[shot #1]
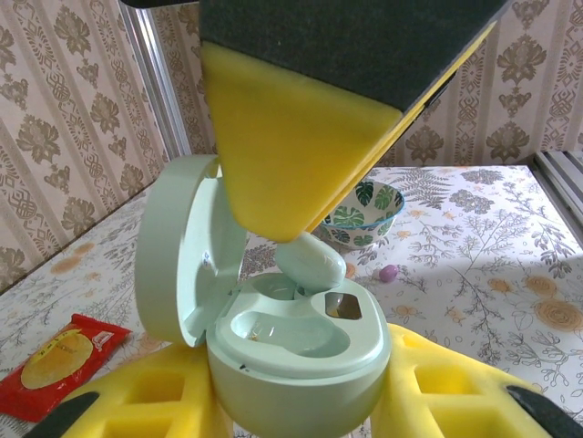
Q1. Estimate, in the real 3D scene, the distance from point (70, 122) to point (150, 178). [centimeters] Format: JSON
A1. {"value_cm": 21}

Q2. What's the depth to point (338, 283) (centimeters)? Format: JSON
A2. {"value_cm": 10}

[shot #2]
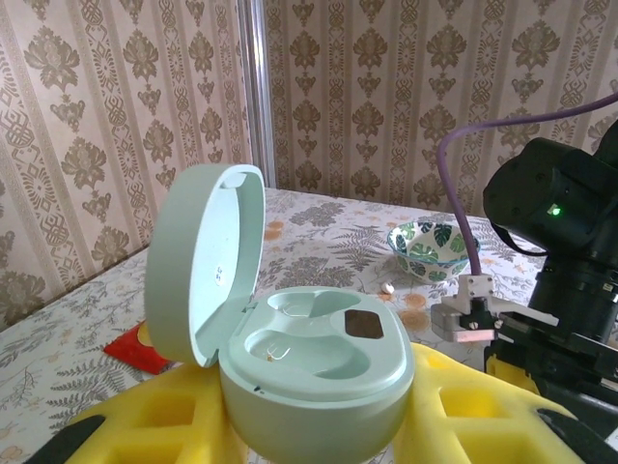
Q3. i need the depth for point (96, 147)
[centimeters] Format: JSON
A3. {"value_cm": 55}

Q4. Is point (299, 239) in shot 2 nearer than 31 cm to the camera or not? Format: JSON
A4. {"value": false}

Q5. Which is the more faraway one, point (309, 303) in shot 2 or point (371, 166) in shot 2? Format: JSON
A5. {"value": "point (371, 166) in shot 2"}

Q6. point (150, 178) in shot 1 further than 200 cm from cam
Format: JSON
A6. {"value": false}

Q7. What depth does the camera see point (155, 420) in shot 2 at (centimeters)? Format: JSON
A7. {"value_cm": 7}

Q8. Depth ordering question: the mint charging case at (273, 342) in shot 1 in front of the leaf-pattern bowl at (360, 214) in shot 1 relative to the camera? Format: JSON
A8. {"value": true}

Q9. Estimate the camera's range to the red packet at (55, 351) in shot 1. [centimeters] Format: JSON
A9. {"value_cm": 34}

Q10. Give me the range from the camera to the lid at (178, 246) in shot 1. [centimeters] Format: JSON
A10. {"value_cm": 6}

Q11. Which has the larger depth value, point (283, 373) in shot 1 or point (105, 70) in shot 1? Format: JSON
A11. {"value": "point (105, 70) in shot 1"}

